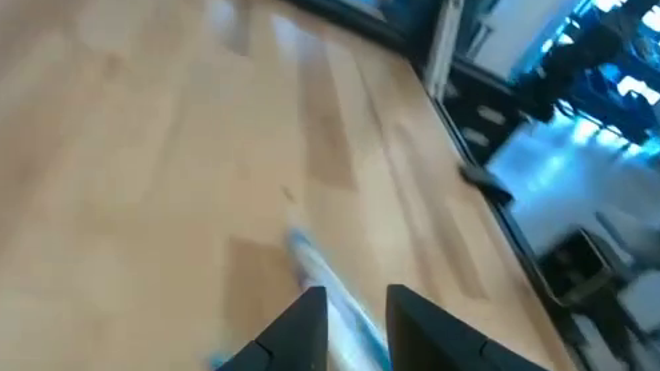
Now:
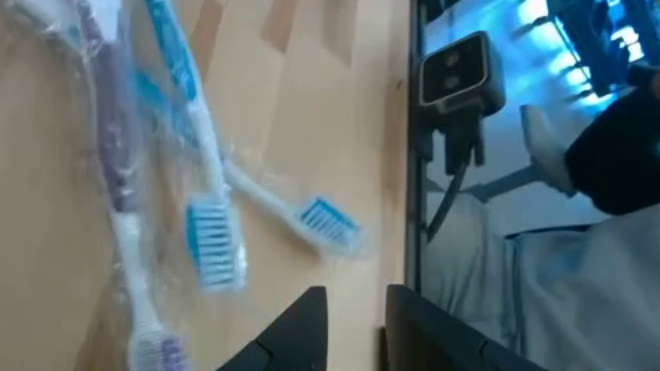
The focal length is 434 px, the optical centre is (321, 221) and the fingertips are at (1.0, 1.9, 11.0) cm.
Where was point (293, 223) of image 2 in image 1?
out of view
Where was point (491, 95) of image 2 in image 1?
[617, 276]
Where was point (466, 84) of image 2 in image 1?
[589, 275]
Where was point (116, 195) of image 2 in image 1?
out of view
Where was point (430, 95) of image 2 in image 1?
[558, 290]
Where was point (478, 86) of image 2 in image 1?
[600, 272]
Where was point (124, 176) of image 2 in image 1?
out of view
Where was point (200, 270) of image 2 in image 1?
out of view
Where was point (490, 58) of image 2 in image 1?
[598, 246]
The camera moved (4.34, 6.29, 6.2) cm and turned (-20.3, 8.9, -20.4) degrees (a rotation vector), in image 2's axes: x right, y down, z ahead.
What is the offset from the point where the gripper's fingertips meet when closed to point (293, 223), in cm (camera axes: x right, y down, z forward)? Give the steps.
Same point in image 1: out of view, so can't triangulate
Depth ≈ 17.1 cm
Right of the camera = (x - centre x) * depth / focal length = (293 - 321) * 17.1 / 434 = -1.1 cm
Down from the camera = (y - centre y) * depth / focal length = (223 - 221) * 17.1 / 434 = 0.1 cm
From the fingertips = (right, down, depth) - fingertips = (-1.1, 0.1, 17.1) - (1.0, 1.9, 11.0) = (-2.1, -1.8, 6.1) cm
Between the fingers? no
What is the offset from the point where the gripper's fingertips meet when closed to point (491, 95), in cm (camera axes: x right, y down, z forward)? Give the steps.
Same point in image 1: (617, 276)
Lens distortion: small
Without the rotation = (617, 276) rotated by (20.3, -8.9, 20.4) degrees = (516, 205)
Parallax in y = 205 - 95 = 110 px
Pixels from centre = 205 - 221 = -16 px
Depth = (focal length * move down - pixels from centre * move ahead) / parallax = (434 * 6.29 - (-16) * 6.2) / 110 = (2729.86 - (-99.2)) / 110 = 2829.06 / 110 = 25.7 cm
Right of the camera ≈ 10.2 cm
Down from the camera ≈ -7.6 cm
From the fingertips = (right, down, depth) - fingertips = (10.2, -7.6, 25.7) - (1.0, 1.9, 11.0) = (9.2, -9.5, 14.7) cm
Between the fingers? no
